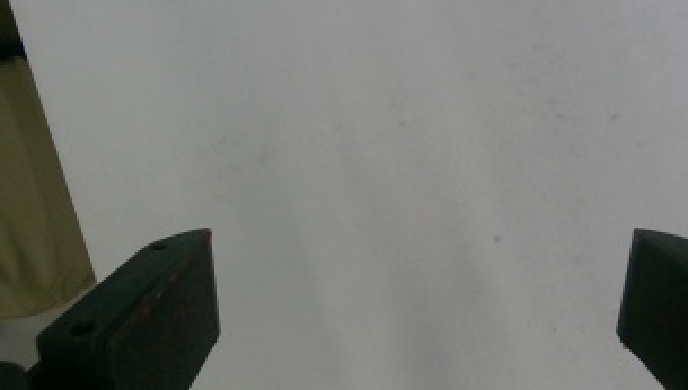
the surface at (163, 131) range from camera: 20.9 cm.
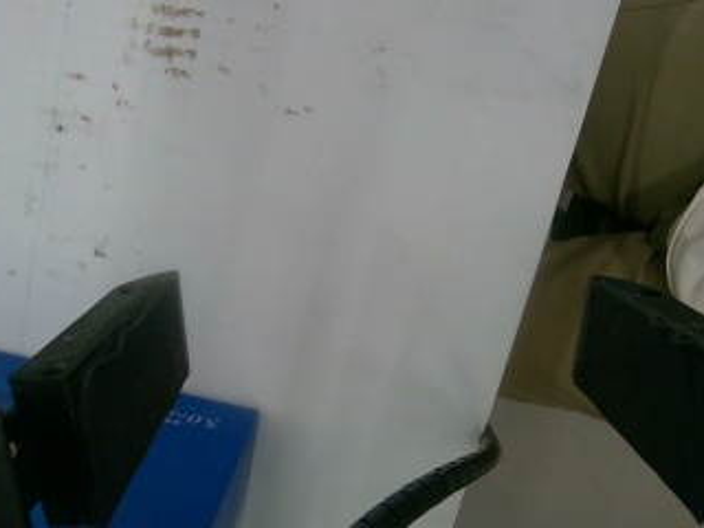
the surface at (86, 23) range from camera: 26.5 cm.
